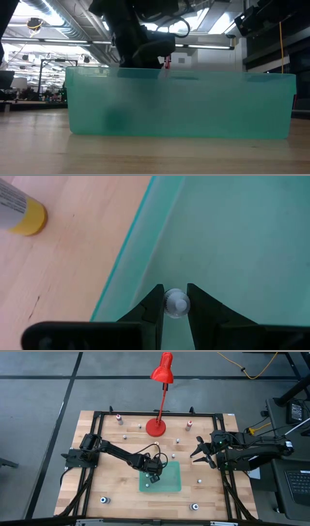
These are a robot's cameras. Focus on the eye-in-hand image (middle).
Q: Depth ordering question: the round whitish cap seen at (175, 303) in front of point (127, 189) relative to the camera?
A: yes
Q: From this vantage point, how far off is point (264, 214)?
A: 13.3 cm.
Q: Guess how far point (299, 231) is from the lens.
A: Depth: 13.1 cm.
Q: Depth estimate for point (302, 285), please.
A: The camera is 12.7 cm from point (302, 285).
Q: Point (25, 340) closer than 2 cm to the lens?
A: no
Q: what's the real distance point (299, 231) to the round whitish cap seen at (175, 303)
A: My estimate is 12.9 cm.
